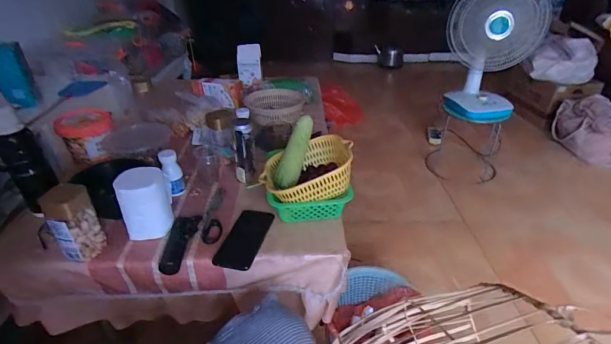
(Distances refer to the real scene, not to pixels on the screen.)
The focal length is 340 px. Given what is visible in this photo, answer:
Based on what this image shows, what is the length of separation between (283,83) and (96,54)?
0.742 meters

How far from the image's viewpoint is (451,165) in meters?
1.683

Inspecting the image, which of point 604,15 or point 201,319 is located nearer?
point 201,319

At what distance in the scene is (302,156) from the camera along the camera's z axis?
2.684 feet

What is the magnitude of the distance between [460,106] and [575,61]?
91.5 centimetres

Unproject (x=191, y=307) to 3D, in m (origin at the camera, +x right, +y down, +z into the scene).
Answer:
(-0.250, 0.296, 0.755)

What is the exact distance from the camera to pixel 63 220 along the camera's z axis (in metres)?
0.610

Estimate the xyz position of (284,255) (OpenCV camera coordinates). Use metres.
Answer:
(-0.041, 0.164, 0.681)

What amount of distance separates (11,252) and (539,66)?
2.410 m

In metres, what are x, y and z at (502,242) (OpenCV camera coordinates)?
(0.726, 0.258, 1.269)

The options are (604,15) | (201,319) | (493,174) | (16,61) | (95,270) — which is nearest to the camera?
(95,270)

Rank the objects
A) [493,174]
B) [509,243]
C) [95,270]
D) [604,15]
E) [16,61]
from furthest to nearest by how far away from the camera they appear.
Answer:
[604,15], [493,174], [509,243], [16,61], [95,270]

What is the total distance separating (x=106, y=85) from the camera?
1287 mm

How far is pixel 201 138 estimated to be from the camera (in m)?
1.045

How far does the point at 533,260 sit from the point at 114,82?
63.76 inches

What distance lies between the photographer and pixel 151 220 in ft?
2.236

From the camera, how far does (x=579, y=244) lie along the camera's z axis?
1201mm

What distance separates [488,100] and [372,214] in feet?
2.241

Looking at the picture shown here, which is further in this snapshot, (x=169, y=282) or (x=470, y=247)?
(x=470, y=247)

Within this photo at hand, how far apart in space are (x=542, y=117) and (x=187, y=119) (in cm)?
208.3

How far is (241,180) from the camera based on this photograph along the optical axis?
877 millimetres

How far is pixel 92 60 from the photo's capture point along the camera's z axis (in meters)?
1.319

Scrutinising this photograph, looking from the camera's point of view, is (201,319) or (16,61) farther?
(16,61)
